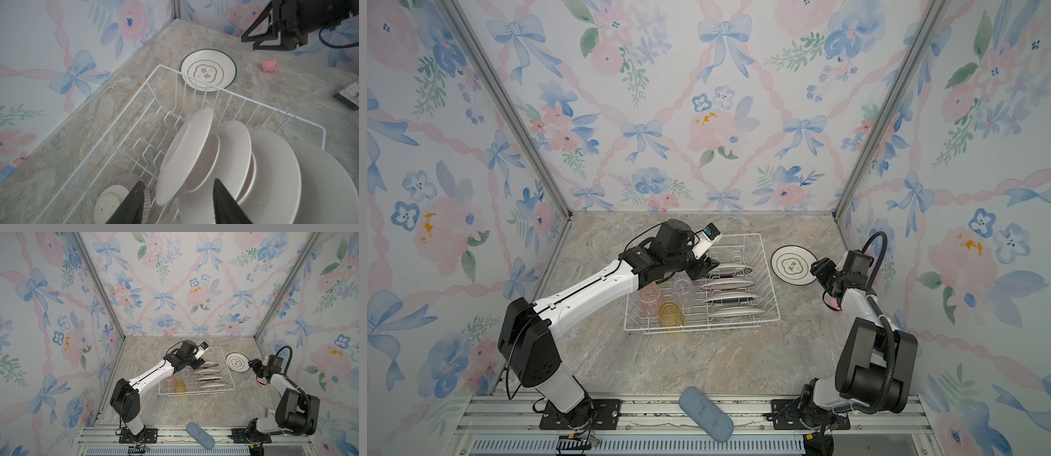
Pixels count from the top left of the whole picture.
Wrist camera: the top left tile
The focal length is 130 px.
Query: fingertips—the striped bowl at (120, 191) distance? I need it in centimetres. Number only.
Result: 18.4
